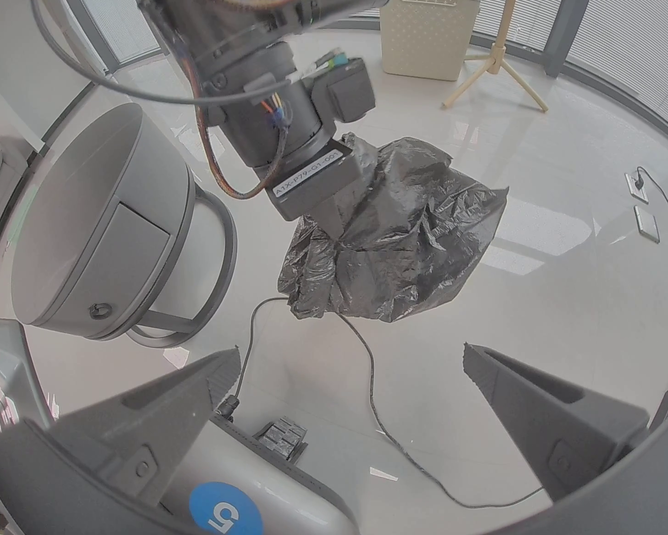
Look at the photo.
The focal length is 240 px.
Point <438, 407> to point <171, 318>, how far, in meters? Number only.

0.582

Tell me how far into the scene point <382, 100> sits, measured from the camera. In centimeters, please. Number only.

72.9

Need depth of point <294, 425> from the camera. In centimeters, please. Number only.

39.3

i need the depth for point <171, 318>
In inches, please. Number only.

18.2

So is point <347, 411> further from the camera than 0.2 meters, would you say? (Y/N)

Y.

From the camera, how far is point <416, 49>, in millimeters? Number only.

625

